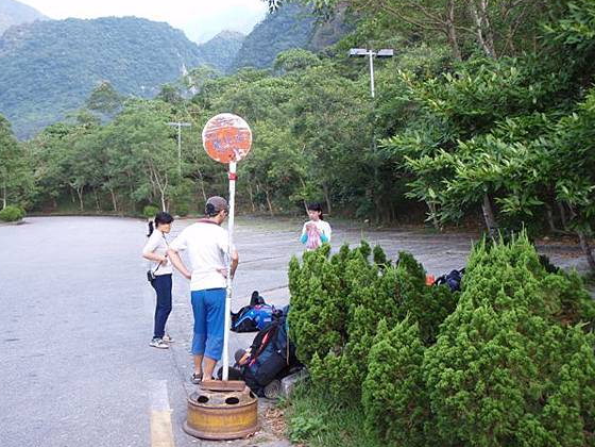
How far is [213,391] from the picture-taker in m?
4.83

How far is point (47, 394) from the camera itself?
5917 mm

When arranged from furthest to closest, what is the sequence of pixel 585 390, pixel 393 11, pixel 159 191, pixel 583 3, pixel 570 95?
pixel 159 191, pixel 393 11, pixel 570 95, pixel 583 3, pixel 585 390

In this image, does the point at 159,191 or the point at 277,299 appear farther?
the point at 159,191

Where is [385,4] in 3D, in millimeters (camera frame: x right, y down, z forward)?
(1026, -2555, 7425)

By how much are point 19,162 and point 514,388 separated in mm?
56462

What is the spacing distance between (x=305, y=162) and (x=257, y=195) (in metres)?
17.1

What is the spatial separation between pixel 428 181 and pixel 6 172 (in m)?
54.2

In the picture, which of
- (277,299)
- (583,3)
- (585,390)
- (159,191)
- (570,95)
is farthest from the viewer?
(159,191)

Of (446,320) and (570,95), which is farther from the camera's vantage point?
(570,95)

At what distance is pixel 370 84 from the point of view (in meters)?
27.8

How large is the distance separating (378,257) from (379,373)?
5.47 feet

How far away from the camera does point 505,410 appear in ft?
9.02

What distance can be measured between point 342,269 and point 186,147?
161 feet

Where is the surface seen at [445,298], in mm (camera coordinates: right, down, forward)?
(999, 505, 4259)

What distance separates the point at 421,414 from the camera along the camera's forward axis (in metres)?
3.26

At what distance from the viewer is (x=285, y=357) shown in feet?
17.5

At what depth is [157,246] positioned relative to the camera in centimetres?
769

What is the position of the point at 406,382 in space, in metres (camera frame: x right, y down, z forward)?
(0.57, 0.83, 3.30)

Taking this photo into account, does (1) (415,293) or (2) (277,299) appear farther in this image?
(2) (277,299)

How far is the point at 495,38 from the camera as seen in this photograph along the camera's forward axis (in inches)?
257

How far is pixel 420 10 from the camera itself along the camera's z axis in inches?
282

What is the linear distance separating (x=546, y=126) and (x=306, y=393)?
2.84 metres
